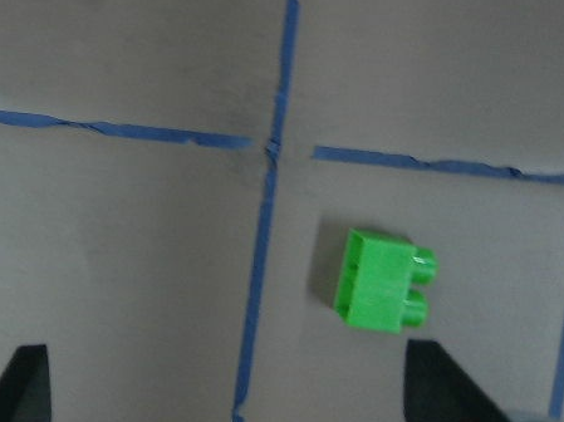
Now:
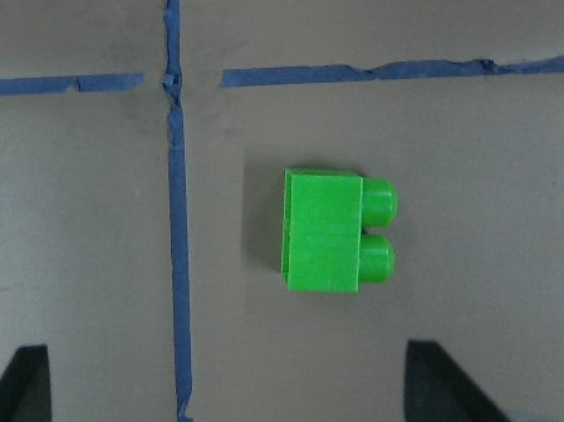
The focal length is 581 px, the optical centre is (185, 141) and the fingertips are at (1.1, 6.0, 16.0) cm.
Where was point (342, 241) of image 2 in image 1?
[392, 293]
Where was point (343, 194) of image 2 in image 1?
[398, 256]
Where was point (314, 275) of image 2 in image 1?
[368, 316]
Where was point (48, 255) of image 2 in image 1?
[147, 273]
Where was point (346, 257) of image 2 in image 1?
[393, 305]
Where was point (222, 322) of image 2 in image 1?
[281, 343]
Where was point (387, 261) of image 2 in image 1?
[422, 312]
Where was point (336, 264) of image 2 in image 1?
[385, 309]
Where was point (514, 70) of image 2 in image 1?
[532, 179]
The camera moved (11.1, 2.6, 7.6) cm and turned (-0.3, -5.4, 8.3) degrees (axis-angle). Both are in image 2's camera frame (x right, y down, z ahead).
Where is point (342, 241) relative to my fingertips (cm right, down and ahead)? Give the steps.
Match in image 1: (392, 293)
Lens distortion: small
Without the rotation = (392, 293) rotated by (0.3, 5.4, -8.3) degrees = (476, 259)
Parallax in x = 476 - 342 = 134 px
Pixels from centre = 476 - 185 = 291 px
Depth = (focal length · move right - pixels from centre · move ahead) / parallax = (581 · 11.1 - 291 · 7.6) / 134 = (6449.1 - 2211.6) / 134 = 4237.5 / 134 = 31.6 cm
Right of the camera = (x - centre x) · depth / focal length = (342 - 185) · 31.6 / 581 = 8.5 cm
Down from the camera = (y - centre y) · depth / focal length = (241 - 141) · 31.6 / 581 = 5.4 cm
Offset = (right, down, depth) - fingertips = (8.5, 5.4, 31.6) - (1.1, 6.0, 16.0) = (7.4, -0.6, 15.6) cm
Would the fingertips close on that exact spot? no
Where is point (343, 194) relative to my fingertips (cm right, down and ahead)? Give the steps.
Match in image 1: (398, 256)
Lens distortion: small
Without the rotation = (398, 256) rotated by (0.3, 5.4, -8.3) degrees = (477, 220)
Parallax in x = 477 - 343 = 134 px
Pixels from centre = 477 - 185 = 292 px
Depth = (focal length · move right - pixels from centre · move ahead) / parallax = (581 · 11.1 - 292 · 7.6) / 134 = (6449.1 - 2219.2) / 134 = 4229.9 / 134 = 31.6 cm
Right of the camera = (x - centre x) · depth / focal length = (343 - 185) · 31.6 / 581 = 8.6 cm
Down from the camera = (y - centre y) · depth / focal length = (194 - 141) · 31.6 / 581 = 2.9 cm
Offset = (right, down, depth) - fingertips = (8.6, 2.9, 31.6) - (1.1, 6.0, 16.0) = (7.5, -3.1, 15.6) cm
Would the fingertips close on that exact spot? no
